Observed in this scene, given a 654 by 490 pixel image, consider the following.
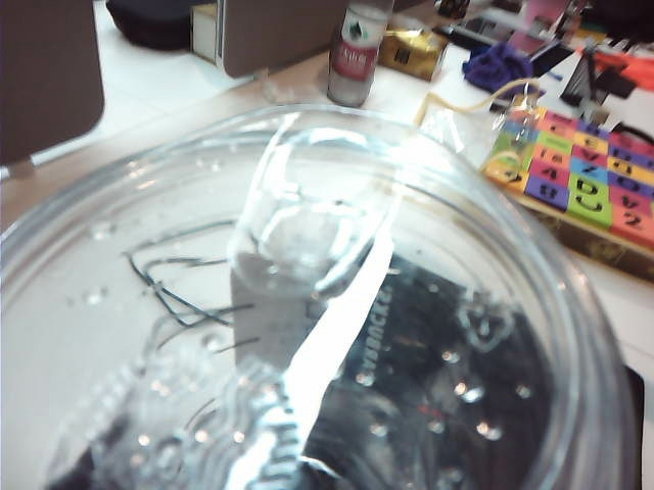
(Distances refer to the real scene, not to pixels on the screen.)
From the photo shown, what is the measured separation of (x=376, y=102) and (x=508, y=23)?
80.9cm

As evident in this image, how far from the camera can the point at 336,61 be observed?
28.55 inches

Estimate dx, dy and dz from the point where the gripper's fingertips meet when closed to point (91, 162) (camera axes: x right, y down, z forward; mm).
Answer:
(-262, -131, 423)

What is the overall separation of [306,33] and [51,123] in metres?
0.458

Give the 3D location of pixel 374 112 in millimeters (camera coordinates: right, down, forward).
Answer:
(64, -219, 762)

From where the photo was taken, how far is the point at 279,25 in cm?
71.5

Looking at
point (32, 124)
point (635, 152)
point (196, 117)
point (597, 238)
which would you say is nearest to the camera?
point (32, 124)

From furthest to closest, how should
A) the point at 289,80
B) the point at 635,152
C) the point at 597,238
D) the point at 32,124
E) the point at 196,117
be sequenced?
the point at 289,80
the point at 635,152
the point at 196,117
the point at 597,238
the point at 32,124

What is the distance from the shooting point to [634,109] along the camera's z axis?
104.1 centimetres

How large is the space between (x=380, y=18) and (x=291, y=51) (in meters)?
0.173

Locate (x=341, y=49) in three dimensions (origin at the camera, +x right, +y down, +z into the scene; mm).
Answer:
(9, -300, 708)

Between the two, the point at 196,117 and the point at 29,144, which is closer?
the point at 29,144

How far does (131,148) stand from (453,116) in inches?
20.61

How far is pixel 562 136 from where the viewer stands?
26.92 inches

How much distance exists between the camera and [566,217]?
539mm

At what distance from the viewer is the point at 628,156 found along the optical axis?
0.675 m

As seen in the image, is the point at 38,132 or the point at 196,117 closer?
the point at 38,132

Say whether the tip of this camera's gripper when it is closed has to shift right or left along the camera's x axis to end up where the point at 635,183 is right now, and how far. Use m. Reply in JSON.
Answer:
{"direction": "right", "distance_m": 0.404}

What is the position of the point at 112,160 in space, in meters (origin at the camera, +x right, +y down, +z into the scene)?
(-0.253, -0.097, 0.529)

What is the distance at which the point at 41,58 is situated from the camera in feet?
1.389

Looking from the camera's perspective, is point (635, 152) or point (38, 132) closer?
point (38, 132)

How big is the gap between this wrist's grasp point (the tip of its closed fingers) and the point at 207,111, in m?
0.631

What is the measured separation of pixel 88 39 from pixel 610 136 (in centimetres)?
71.6

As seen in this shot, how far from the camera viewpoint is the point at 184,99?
26.36 inches

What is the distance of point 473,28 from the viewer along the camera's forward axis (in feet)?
4.080

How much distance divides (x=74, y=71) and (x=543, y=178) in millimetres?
536
